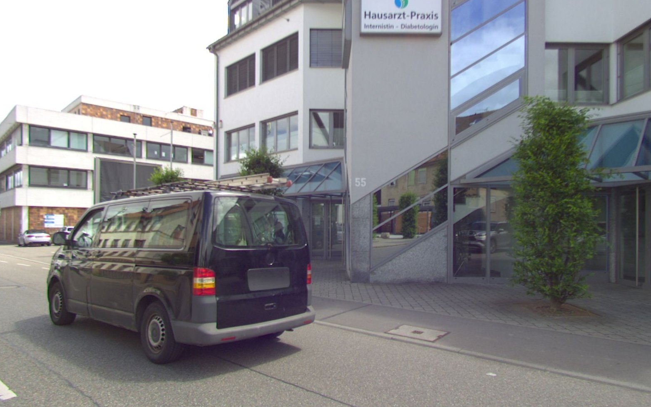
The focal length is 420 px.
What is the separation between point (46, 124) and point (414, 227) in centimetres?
3437

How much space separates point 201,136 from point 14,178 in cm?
1894

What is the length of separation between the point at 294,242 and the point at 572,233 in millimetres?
4702

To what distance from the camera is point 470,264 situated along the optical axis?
47.6 ft

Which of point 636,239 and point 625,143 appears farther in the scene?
point 636,239

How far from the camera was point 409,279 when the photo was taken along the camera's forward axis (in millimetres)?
10118

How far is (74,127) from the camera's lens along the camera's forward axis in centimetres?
4015

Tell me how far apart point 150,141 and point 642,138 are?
44.7 metres

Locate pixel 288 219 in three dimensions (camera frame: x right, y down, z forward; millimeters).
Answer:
(-491, 215, 5464)

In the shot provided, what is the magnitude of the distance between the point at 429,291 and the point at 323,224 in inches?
202

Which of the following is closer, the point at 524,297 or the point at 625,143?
the point at 524,297

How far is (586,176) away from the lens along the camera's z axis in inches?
278

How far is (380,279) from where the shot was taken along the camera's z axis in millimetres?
10121

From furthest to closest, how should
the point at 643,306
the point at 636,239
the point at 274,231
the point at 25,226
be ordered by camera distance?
the point at 25,226 > the point at 636,239 > the point at 643,306 > the point at 274,231

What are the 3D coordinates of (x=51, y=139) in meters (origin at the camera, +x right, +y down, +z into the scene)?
(-25.90, -5.90, 39.39)

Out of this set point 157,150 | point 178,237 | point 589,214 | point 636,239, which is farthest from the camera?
point 157,150

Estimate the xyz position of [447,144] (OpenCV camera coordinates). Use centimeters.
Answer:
(299, -139, 1027)

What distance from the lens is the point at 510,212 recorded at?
1153cm

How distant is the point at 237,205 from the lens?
4.10 meters

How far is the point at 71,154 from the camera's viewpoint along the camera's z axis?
3982cm

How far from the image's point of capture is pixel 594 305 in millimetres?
7595

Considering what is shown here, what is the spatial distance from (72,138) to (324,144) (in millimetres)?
34235
